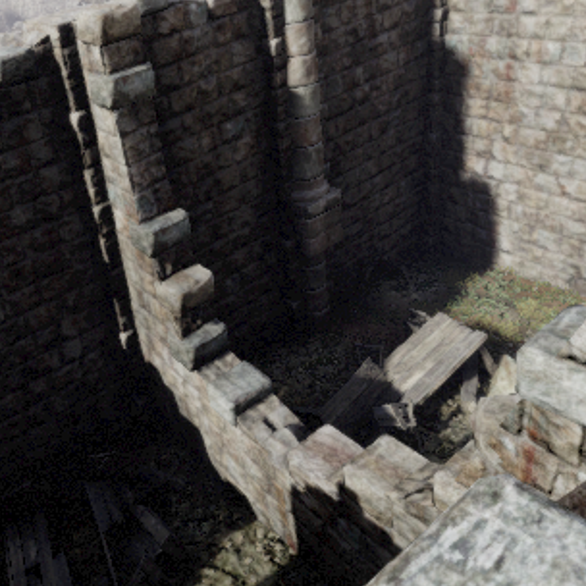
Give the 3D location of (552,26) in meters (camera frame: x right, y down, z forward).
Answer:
(5.10, -5.45, 13.14)

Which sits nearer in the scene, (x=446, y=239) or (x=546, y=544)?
(x=546, y=544)

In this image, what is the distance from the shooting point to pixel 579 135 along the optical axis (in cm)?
1385

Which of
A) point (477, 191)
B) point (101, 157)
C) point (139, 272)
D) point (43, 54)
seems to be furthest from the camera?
point (477, 191)

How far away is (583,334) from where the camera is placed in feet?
15.9

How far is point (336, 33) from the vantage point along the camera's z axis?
12.8m

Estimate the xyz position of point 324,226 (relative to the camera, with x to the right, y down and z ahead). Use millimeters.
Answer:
(603, -1475, 13571)

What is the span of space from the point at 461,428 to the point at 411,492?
16.9ft

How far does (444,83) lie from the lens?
15416mm

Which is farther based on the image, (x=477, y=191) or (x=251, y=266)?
(x=477, y=191)

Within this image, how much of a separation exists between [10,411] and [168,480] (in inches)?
123

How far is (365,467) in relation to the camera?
8.00 metres

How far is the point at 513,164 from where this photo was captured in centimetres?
1518

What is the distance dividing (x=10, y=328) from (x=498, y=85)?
38.2 feet

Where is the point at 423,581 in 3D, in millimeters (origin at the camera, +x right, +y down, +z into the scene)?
(280, 659, 1626)

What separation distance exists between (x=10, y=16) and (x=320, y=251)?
70426mm

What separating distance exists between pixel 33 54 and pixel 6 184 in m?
2.07

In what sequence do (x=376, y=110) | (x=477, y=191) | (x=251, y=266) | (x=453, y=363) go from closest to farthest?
(x=453, y=363) < (x=251, y=266) < (x=376, y=110) < (x=477, y=191)

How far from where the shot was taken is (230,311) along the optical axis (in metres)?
13.7

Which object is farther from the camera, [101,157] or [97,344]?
[97,344]

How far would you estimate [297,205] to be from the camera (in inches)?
520

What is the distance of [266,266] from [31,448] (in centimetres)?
617

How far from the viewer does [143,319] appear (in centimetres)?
1113
